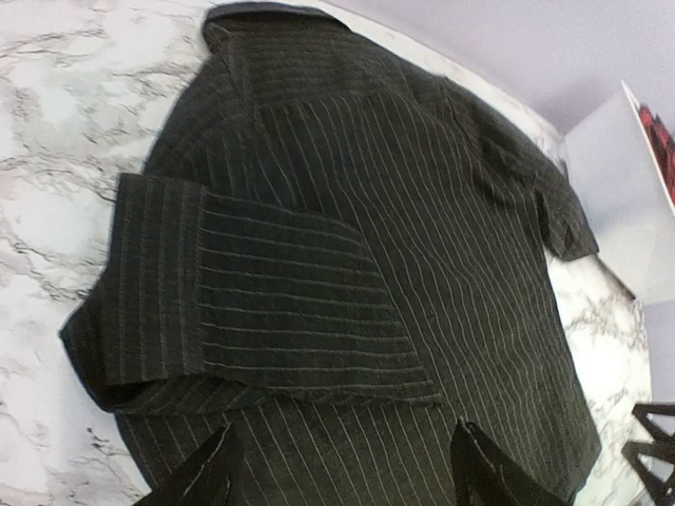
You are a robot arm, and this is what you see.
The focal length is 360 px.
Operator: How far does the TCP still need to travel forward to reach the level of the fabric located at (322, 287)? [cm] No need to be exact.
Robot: ~14 centimetres
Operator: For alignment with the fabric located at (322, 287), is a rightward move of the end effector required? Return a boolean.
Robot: false
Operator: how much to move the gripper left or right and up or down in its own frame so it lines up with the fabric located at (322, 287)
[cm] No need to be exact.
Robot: 2 centimetres to the left, 2 centimetres down
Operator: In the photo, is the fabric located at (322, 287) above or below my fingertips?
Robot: above
